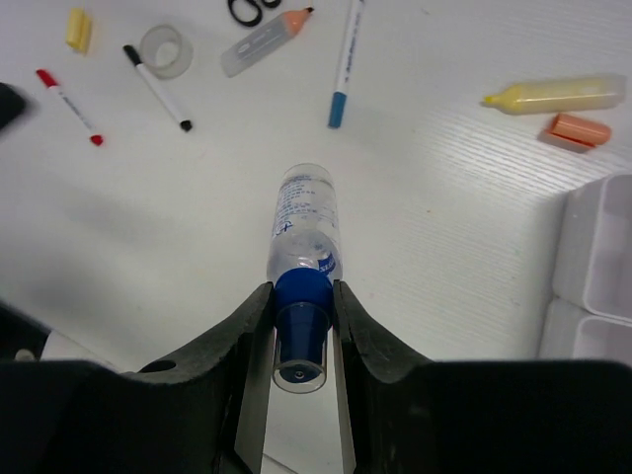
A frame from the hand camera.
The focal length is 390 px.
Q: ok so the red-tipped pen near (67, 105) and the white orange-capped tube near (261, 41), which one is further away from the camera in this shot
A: Looks like the red-tipped pen.
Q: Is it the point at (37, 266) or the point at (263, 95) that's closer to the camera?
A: The point at (263, 95) is nearer the lens.
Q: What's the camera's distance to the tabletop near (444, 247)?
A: That's 346 mm.
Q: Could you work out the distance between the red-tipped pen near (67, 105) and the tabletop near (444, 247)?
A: Around 450 mm, point to point.
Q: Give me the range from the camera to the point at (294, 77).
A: It's about 379 mm away.
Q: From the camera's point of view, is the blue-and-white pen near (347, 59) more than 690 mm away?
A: no
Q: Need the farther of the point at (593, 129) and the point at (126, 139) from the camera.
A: Farther: the point at (126, 139)
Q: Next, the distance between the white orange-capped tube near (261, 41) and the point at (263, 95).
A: I'd say 49 mm.
